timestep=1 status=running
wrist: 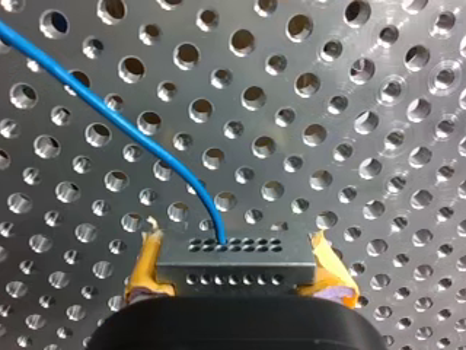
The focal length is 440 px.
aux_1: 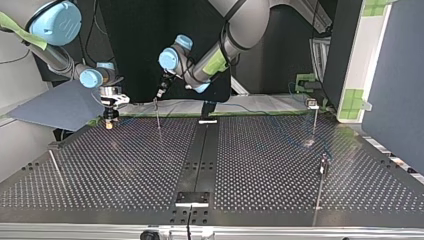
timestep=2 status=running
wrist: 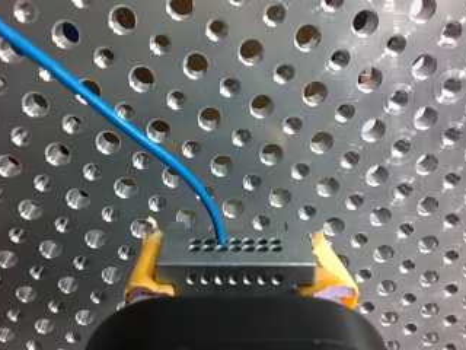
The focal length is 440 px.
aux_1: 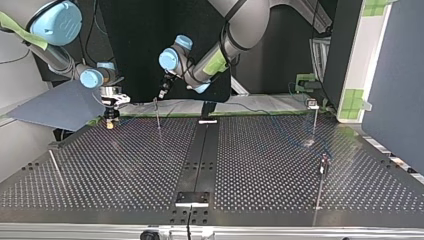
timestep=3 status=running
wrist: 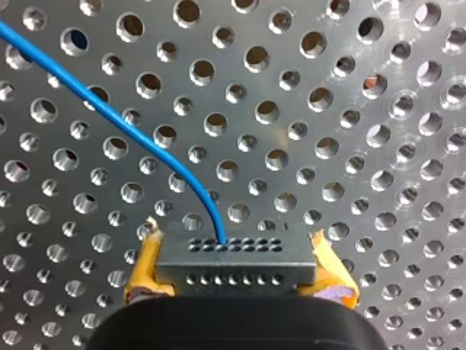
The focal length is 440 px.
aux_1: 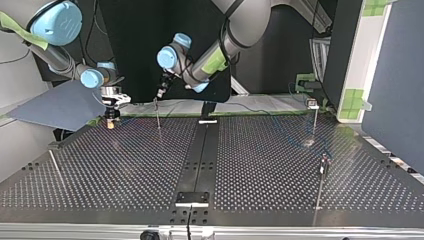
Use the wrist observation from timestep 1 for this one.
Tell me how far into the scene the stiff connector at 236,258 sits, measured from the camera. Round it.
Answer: 11 centimeters
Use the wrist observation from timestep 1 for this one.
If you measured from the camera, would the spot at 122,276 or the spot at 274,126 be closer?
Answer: The spot at 274,126
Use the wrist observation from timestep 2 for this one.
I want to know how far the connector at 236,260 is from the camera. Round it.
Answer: 11 centimeters
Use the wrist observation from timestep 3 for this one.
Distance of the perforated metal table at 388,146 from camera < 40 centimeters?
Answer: Yes
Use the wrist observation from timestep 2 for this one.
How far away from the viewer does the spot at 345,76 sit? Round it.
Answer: 16 centimeters
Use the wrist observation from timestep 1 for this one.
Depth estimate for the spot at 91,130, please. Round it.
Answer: 17 centimeters
